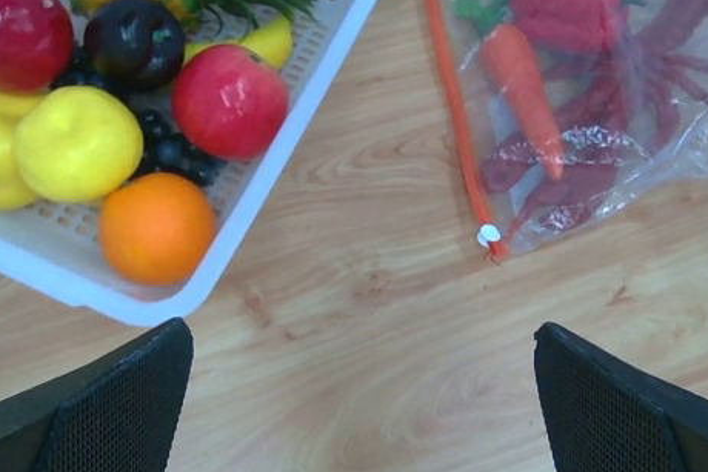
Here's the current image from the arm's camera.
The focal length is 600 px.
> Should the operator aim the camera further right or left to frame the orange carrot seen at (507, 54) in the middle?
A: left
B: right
B
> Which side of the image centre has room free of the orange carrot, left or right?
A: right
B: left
B
